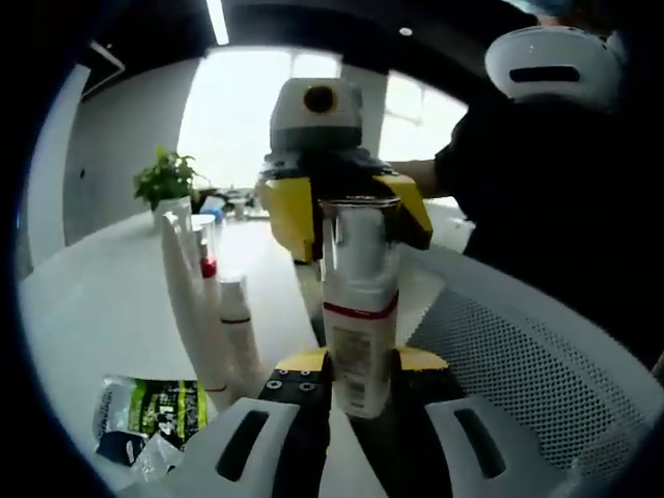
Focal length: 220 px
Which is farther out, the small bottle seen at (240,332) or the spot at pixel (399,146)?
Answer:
the spot at pixel (399,146)
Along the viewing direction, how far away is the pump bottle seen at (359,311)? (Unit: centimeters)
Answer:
8.3 cm
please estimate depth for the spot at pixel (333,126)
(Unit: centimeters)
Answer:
14.9 cm
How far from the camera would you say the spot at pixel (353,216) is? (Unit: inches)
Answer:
3.0 in
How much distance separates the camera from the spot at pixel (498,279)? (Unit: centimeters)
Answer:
16.0 cm
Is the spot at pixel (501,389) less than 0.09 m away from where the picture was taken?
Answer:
no
